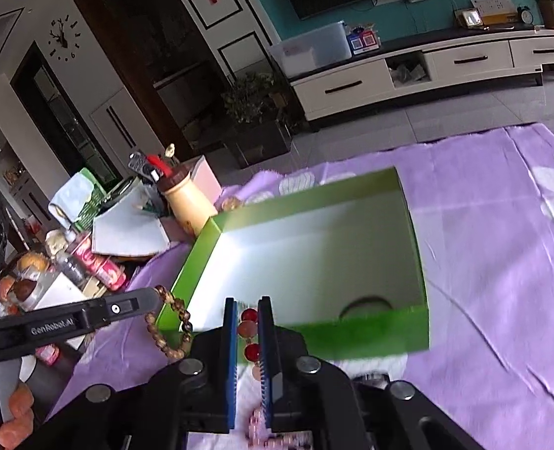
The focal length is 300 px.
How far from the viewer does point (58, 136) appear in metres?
3.076

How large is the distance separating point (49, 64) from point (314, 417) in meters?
3.654

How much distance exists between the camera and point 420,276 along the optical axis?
22.0 cm

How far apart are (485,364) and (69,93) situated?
11.717 feet

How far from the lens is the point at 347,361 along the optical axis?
0.260m

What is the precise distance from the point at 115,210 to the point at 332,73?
59.18 inches

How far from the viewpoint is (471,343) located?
0.215 metres

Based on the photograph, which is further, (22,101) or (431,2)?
(22,101)

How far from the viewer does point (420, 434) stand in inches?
1.96

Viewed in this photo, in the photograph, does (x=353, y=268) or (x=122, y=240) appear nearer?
(x=353, y=268)

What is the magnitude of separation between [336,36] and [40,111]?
3.636 metres

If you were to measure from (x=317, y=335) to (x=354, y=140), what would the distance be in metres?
1.542

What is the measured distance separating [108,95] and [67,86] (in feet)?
1.988

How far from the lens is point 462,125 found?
127.8 cm

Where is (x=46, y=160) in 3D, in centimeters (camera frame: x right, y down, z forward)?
(-287.5, -83.6, 295.0)

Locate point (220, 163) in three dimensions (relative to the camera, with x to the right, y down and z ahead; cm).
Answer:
(-42.7, -47.5, 228.3)

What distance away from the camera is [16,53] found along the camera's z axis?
6.917 feet

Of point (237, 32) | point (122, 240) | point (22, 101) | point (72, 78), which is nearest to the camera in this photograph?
point (122, 240)

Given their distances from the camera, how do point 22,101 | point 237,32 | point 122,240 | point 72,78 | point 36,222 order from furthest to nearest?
1. point 36,222
2. point 22,101
3. point 72,78
4. point 237,32
5. point 122,240

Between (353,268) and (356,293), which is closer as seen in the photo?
(356,293)

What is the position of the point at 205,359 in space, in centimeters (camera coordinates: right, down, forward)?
(-2.1, 4.0, 8.2)

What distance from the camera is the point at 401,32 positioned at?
1581 millimetres

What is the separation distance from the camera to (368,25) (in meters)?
1.547
